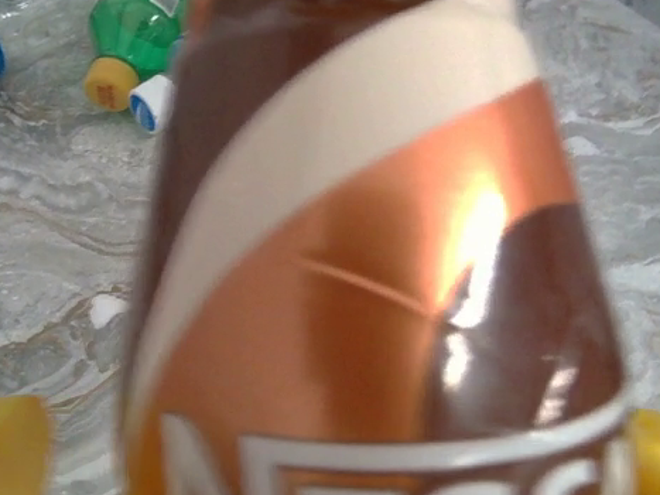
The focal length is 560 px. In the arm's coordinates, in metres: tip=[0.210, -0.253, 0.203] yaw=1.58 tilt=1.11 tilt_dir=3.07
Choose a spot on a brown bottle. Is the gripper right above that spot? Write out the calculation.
Brown bottle: pixel (376, 364)
Where the gripper would land: (288, 426)
Offset right in the image: about 0.002 m
Offset up in the image: about -0.006 m, after correcting for the viewing angle (in raw pixels, the point is above the landing spot)
Image right, in the arm's axes = (cos(yaw), sin(yaw)) = (cos(1.58), sin(1.58)) = (-0.009, 1.000)
Image up, in the arm's axes = (-sin(yaw), cos(yaw)) = (-1.000, -0.009)
Move = offset right * image right + offset up * image up = 0.002 * (-0.009, 1.000) + (-0.006) * (-1.000, -0.009) = (0.006, 0.002) m
Goal = tip + move = (0.210, -0.253) + (0.006, 0.002) = (0.216, -0.251) m
Length of the move = sqrt(0.006^2 + 0.002^2) = 0.006 m
Lined up (within 0.02 m)? 0.006 < 0.02, so yes
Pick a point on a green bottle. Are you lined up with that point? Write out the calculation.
Green bottle: pixel (137, 17)
Where the gripper would land: (288, 426)
Offset right in the image: about -0.077 m
Offset up in the image: about 0.282 m
Image right, in the arm's axes = (cos(yaw), sin(yaw)) = (cos(1.58), sin(1.58)) = (-0.009, 1.000)
Image up, in the arm's axes = (-sin(yaw), cos(yaw)) = (-1.000, -0.009)
Move = offset right * image right + offset up * image up = -0.077 * (-0.009, 1.000) + 0.282 * (-1.000, -0.009) = (-0.281, -0.080) m
Goal = tip + move = (0.210, -0.253) + (-0.281, -0.080) = (-0.071, -0.333) m
Length of the move = sqrt((-0.281)^2 + (-0.080)^2) = 0.292 m
Lined up (within 0.02 m)? 0.292 >= 0.02, so no
